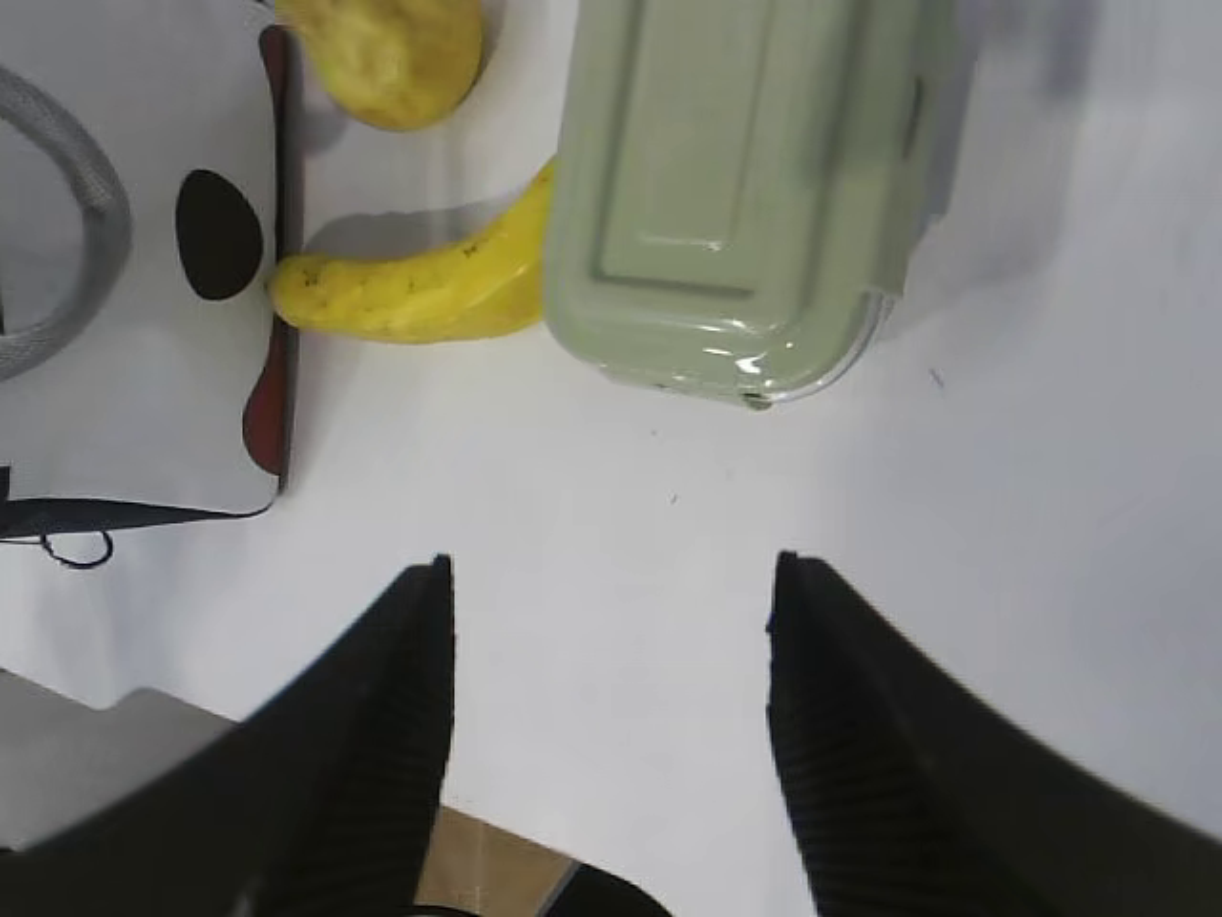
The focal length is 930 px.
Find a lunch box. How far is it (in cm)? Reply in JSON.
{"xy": [736, 190], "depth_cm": 23.8}
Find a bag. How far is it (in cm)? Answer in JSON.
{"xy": [136, 383], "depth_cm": 35.8}
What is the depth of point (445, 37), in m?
0.340
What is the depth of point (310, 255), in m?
0.390
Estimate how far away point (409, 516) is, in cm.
39.4
